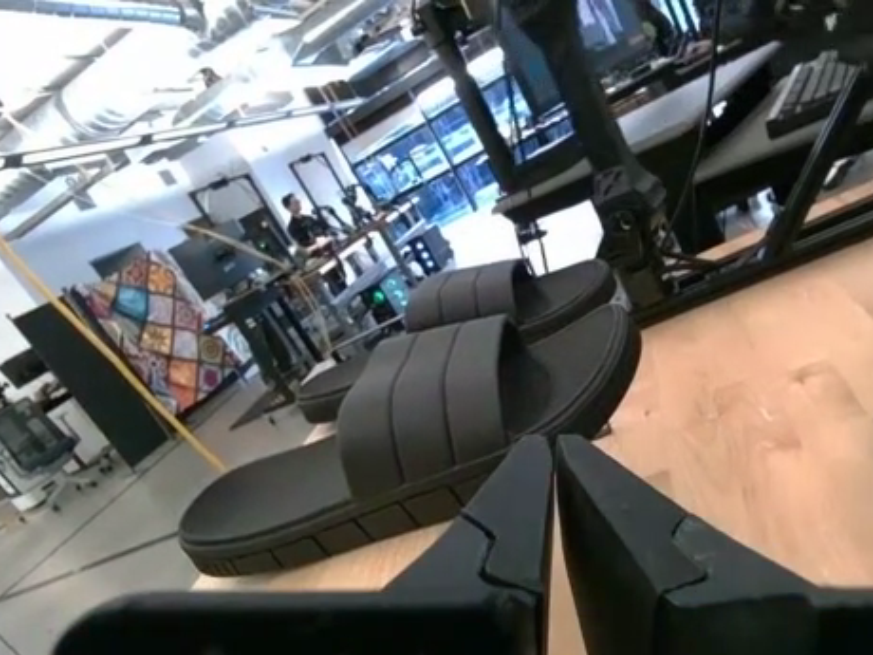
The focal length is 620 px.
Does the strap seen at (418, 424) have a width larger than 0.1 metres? no
